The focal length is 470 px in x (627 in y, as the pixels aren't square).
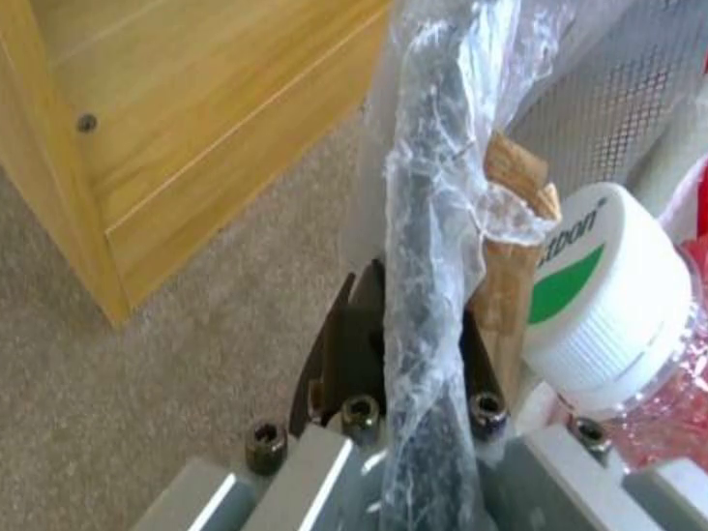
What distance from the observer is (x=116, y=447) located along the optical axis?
356 mm

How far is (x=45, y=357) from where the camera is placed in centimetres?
37.4

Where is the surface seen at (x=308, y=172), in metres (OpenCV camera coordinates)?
(-0.047, -0.070, 0.483)

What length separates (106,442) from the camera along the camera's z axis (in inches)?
14.04

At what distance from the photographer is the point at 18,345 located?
1.221 ft

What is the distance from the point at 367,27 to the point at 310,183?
12.5cm

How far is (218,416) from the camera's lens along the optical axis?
38.5 centimetres

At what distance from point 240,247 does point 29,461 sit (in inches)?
8.24

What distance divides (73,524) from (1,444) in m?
0.07

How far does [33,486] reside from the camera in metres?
0.34

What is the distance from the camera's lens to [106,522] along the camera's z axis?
0.33 meters

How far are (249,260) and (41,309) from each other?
0.18 meters

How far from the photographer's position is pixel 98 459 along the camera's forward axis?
350 mm

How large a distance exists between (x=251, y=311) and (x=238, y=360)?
37mm

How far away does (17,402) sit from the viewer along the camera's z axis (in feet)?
1.17

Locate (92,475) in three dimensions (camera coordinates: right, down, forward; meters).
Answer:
(-0.198, 0.119, 0.344)

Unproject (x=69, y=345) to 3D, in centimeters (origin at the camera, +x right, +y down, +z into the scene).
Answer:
(-23.6, 5.0, 38.1)
